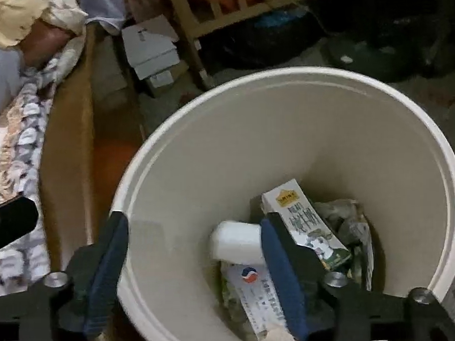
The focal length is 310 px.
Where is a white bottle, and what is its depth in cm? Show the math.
Location: (237, 240)
Edges: (235, 264), (241, 222)
Size in pixels = √((241 − 235)² + (264 − 222)²) = 42 px
True size ≈ 4.4 cm
Depth = focal length × true size ÷ size in pixels = 310 × 4.4 ÷ 42 = 32.5 cm
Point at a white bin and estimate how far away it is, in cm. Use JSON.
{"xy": [292, 107], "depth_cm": 29.7}
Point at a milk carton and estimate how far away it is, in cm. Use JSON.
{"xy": [307, 217], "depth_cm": 32.2}
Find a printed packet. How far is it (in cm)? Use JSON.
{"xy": [250, 292], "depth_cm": 31.4}
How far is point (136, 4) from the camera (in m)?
1.333
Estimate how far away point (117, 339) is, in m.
0.171
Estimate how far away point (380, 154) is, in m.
0.254
